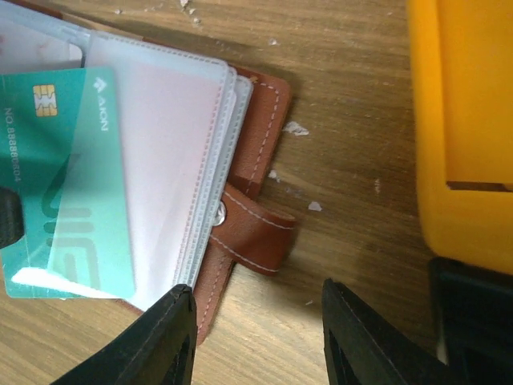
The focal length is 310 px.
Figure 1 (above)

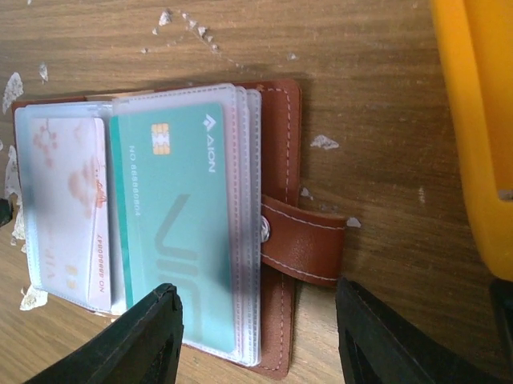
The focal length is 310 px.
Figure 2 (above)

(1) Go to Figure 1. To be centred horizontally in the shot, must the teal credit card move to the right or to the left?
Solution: right
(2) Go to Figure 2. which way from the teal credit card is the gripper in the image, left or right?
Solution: right
